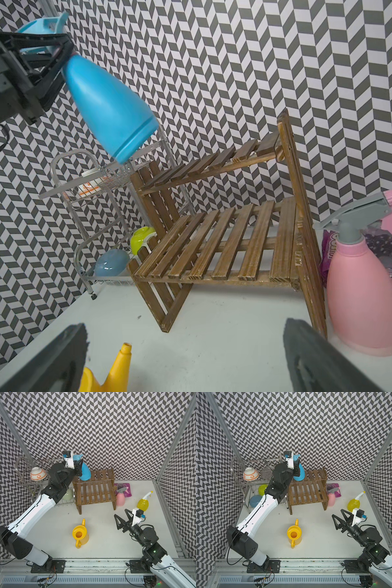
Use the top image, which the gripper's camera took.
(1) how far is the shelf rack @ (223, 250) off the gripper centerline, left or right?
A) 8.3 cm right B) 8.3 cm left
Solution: A) 8.3 cm right
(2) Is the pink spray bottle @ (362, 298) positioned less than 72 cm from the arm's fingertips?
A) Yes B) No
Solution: A) Yes
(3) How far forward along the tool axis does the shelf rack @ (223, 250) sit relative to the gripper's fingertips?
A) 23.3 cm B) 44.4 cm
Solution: A) 23.3 cm
